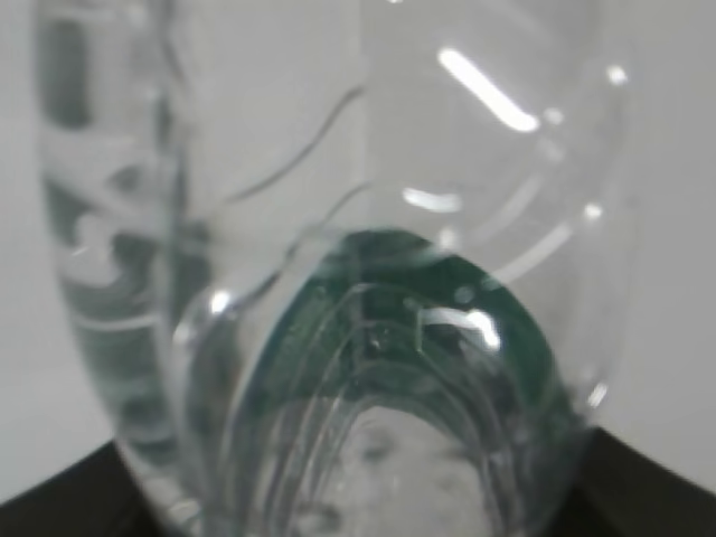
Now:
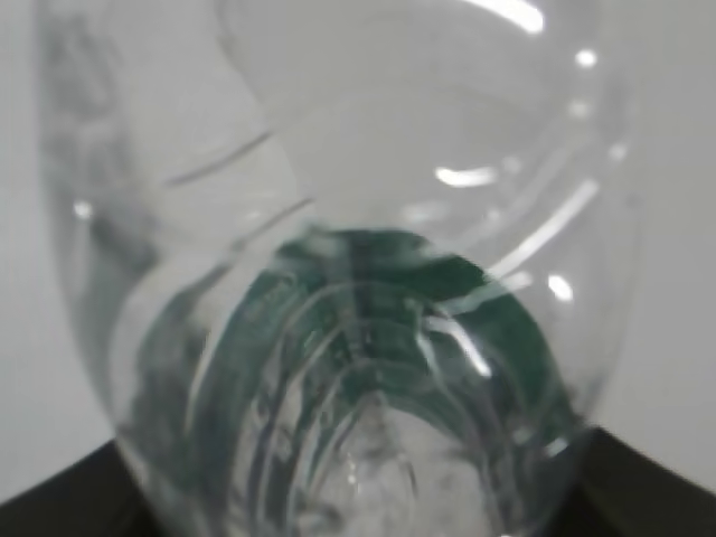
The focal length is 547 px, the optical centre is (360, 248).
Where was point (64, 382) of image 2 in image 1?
[36, 283]
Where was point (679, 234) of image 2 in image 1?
[665, 316]
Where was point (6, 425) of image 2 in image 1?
out of view
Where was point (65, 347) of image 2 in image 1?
[47, 249]
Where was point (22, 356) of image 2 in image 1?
[5, 245]
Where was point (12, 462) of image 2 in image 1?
out of view
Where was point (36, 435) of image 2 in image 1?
out of view
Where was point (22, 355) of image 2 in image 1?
[5, 244]
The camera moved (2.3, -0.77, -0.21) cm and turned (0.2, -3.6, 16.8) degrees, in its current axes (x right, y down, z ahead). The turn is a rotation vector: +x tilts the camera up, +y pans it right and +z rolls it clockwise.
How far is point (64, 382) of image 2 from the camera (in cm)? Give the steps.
In image 1: (36, 283)
Lens distortion: small
Without the rotation = (36, 283) rotated by (-0.2, 3.6, -16.8) degrees = (103, 368)
Shift in x = 103 - 64 = 39 px
Pixels from centre = 103 - 360 = -257 px
Depth = (focal length × move right - pixels from centre × move ahead) / shift = (547 × 2.3 - (-257) × (-0.21)) / 39 = (1258.1 - 53.97) / 39 = 1204.13 / 39 = 30.9 cm
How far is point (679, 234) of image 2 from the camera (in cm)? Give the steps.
In image 1: (665, 316)
Lens distortion: small
Without the rotation = (665, 316) rotated by (-0.2, 3.6, -16.8) degrees = (719, 221)
Shift in x = 719 - 679 = 40 px
Pixels from centre = 719 - 360 = 359 px
Depth = (focal length × move right - pixels from centre × move ahead) / shift = (547 × 2.3 - 359 × (-0.21)) / 40 = (1258.1 - (-75.39)) / 40 = 1333.49 / 40 = 33.3 cm
